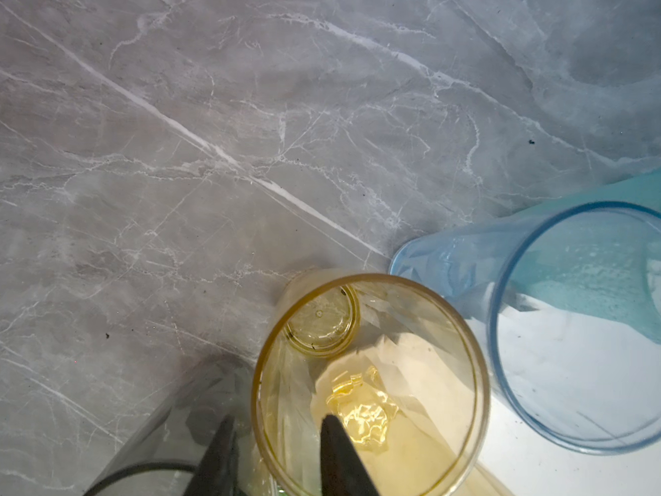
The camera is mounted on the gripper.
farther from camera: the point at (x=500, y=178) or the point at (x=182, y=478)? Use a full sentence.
Between the point at (x=500, y=178) and the point at (x=182, y=478), the greater distance from the camera belongs to the point at (x=500, y=178).

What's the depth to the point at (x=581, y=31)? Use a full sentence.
The camera sees the point at (x=581, y=31) at a depth of 28.4 cm.

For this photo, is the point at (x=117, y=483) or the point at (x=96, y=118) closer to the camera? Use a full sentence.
Looking at the point at (x=117, y=483) and the point at (x=96, y=118), the camera sits closer to the point at (x=117, y=483).

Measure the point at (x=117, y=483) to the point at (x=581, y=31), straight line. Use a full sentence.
distance from the point at (x=117, y=483) to the point at (x=581, y=31) is roughly 39.0 cm

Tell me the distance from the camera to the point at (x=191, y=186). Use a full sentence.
The z-distance from the camera to the point at (x=191, y=186) is 23.7 cm.

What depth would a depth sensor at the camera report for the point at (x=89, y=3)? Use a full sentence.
The range from the camera to the point at (x=89, y=3) is 21.9 cm.

